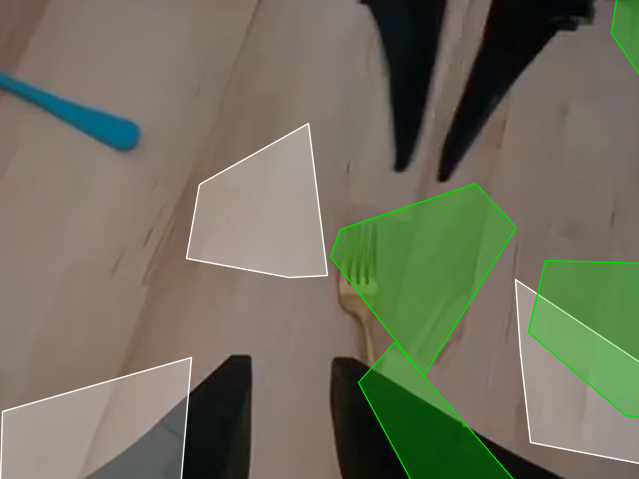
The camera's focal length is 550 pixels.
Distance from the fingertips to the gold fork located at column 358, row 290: 21.6 centimetres.
